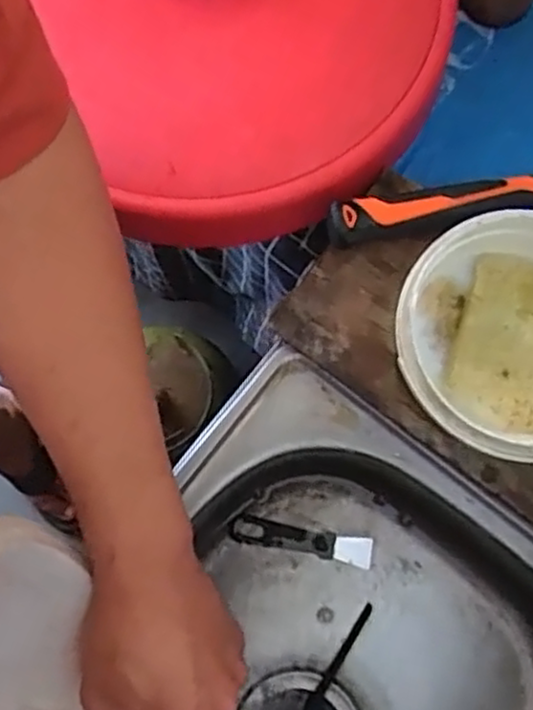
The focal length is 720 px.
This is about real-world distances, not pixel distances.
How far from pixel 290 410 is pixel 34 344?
23.8cm

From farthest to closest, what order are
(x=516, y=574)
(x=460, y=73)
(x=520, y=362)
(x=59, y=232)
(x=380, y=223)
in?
(x=516, y=574)
(x=460, y=73)
(x=380, y=223)
(x=520, y=362)
(x=59, y=232)

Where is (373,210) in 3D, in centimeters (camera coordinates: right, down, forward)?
(7.5, -10.1, 49.8)

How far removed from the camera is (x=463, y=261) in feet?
1.491

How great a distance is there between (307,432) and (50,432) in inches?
8.61

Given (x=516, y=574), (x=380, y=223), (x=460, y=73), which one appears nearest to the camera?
(x=380, y=223)

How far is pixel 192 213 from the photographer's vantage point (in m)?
0.495

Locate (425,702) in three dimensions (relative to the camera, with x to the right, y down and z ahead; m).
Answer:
(0.131, 0.285, 0.625)

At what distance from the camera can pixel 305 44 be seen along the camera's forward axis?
544mm

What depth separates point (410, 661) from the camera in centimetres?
63.3

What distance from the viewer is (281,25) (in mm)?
536

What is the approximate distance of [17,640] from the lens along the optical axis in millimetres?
416

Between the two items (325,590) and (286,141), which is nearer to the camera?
(286,141)

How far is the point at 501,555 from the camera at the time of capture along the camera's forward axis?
2.070ft

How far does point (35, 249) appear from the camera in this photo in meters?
0.323

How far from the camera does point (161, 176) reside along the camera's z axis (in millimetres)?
510

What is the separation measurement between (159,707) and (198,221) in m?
0.295

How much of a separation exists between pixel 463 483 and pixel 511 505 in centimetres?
3.3

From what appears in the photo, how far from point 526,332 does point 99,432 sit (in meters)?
0.257

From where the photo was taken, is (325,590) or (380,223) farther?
(325,590)

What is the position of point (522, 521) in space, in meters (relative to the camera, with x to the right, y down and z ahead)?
(0.173, 0.111, 0.502)

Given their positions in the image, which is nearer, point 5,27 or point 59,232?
point 5,27

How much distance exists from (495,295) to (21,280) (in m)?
0.274
